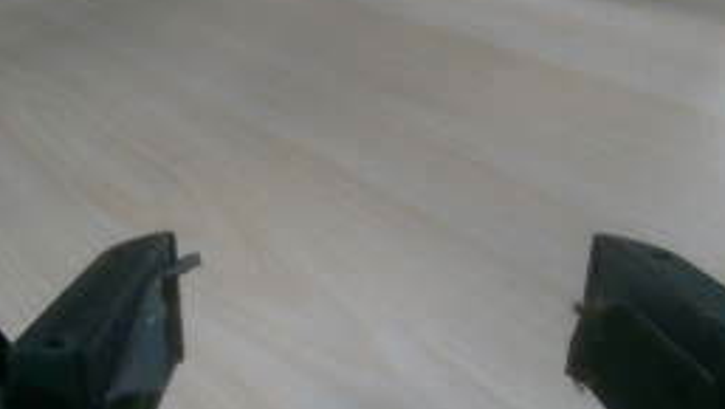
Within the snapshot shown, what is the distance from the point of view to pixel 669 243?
16.8cm

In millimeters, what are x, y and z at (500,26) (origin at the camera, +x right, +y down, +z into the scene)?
(53, -69, 243)

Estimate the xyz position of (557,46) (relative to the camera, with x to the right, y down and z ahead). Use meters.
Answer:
(0.070, -0.057, 0.230)

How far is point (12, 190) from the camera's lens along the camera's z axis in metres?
0.224

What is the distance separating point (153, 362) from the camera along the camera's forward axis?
0.275 ft

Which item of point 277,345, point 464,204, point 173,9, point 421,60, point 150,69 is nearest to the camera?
point 277,345

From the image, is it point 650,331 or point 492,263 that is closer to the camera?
point 650,331

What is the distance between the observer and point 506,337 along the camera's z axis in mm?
157

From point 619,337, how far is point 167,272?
67 mm

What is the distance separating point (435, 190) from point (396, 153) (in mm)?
22

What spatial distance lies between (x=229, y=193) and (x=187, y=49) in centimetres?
9.6

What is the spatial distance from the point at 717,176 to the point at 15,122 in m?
0.261

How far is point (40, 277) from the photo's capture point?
193 millimetres

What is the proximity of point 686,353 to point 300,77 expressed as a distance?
0.190 m

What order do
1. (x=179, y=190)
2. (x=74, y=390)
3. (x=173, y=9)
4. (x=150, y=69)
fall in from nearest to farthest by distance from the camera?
(x=74, y=390) < (x=179, y=190) < (x=150, y=69) < (x=173, y=9)

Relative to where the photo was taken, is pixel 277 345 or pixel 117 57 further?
pixel 117 57

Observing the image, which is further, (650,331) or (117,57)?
(117,57)

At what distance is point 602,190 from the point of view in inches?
7.21

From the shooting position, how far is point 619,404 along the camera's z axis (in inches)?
3.53

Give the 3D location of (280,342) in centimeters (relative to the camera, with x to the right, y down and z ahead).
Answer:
(-2.2, 3.8, 16.4)

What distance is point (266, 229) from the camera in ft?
0.631

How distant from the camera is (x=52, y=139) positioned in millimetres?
241

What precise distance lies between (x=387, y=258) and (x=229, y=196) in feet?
0.200
